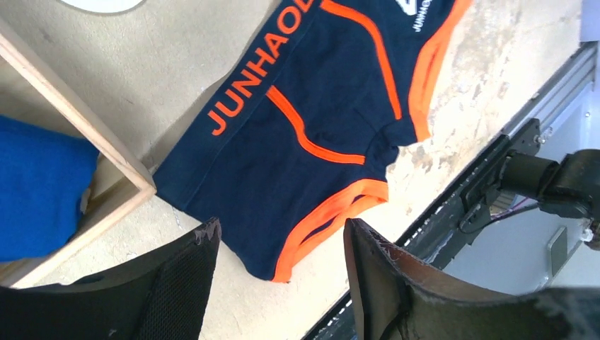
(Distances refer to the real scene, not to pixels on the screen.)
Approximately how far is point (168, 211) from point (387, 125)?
9.06 inches

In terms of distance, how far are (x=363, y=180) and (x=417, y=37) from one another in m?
0.16

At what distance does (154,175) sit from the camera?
220 mm

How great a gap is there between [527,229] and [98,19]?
760 mm

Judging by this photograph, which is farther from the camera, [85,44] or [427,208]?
[427,208]

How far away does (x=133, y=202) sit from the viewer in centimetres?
17.5

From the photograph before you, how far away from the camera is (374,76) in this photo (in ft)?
0.97

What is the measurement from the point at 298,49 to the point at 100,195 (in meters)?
0.18

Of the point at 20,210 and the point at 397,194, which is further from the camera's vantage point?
the point at 397,194

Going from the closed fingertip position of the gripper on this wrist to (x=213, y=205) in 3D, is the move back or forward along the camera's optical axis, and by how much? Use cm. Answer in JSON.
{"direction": "forward", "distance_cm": 10.5}

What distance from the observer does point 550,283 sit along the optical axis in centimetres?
77.9

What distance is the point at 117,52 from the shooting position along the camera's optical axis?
191 millimetres

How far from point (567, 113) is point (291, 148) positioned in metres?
0.58

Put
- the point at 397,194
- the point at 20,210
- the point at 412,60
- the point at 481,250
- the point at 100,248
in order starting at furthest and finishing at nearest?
the point at 481,250
the point at 397,194
the point at 412,60
the point at 100,248
the point at 20,210

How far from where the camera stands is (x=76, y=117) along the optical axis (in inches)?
5.90

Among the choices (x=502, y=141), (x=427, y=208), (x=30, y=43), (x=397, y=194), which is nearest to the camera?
(x=30, y=43)

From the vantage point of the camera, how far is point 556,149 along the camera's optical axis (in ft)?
1.90

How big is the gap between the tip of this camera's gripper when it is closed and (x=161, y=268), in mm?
72

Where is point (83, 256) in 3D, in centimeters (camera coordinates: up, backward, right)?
(-6.0, -21.5, -15.8)

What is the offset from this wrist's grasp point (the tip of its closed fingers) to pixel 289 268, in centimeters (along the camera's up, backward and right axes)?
(-7.1, -15.8, -0.8)

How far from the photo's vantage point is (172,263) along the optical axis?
0.298 feet

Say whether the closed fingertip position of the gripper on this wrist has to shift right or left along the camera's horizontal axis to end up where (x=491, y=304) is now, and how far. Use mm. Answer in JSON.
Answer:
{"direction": "right", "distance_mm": 34}

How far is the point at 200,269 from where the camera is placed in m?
0.11

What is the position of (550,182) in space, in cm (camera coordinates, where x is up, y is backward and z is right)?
(-1.3, -41.2, 33.7)

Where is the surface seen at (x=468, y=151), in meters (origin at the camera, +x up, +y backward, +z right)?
(0.030, -0.435, 0.235)

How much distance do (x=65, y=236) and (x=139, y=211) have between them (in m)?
0.06

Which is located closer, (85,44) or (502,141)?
(85,44)
